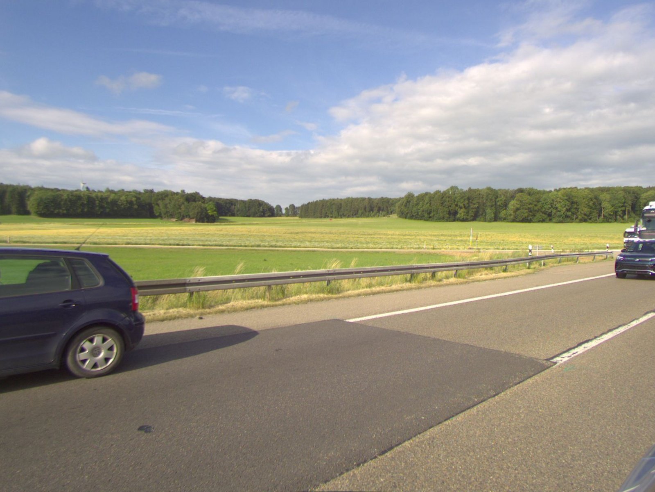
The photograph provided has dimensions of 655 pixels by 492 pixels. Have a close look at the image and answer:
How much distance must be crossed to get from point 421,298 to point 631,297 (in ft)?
19.0

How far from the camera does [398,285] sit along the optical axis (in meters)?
13.3

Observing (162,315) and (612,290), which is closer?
(162,315)

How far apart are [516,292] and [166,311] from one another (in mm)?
9759

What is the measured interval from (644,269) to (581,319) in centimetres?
1185

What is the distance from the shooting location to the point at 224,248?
67.3 meters

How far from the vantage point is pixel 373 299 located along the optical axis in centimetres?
1076

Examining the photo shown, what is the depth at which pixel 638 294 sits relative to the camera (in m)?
11.5

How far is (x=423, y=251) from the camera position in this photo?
199ft

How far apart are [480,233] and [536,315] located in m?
62.7

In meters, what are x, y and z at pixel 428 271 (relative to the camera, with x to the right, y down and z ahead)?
(3.84, 0.93, 15.24)

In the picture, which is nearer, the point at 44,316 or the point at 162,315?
the point at 44,316

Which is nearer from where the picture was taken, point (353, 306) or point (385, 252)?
point (353, 306)

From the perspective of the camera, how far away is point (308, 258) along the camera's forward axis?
5214cm

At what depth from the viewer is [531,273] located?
759 inches

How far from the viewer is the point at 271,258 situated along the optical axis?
4992 centimetres

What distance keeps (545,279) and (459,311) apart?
32.4 feet

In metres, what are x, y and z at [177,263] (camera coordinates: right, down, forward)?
(-15.29, 1.75, 42.16)

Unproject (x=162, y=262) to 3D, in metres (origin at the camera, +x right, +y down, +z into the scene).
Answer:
(-17.36, 1.69, 43.55)

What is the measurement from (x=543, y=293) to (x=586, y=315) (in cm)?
368

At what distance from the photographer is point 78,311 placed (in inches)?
178

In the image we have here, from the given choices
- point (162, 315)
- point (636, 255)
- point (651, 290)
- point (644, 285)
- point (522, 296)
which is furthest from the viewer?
point (636, 255)

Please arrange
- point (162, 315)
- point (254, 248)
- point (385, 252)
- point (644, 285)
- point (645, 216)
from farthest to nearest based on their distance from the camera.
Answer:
point (254, 248), point (385, 252), point (645, 216), point (644, 285), point (162, 315)
